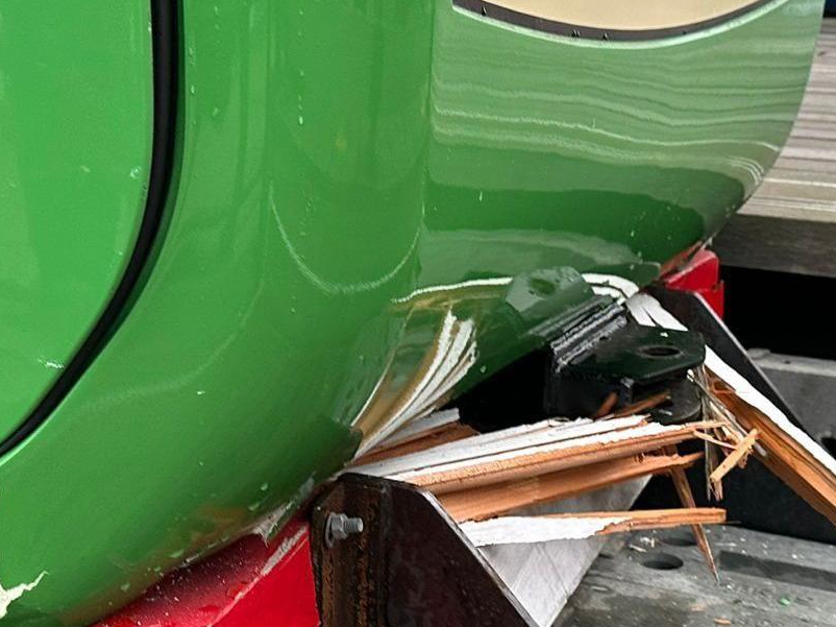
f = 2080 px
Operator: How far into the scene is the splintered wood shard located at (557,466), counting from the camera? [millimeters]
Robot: 1978
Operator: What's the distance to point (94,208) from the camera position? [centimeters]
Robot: 138.5
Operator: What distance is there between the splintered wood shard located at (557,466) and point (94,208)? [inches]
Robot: 28.0
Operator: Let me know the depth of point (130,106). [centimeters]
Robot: 135.3
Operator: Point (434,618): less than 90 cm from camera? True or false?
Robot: False.
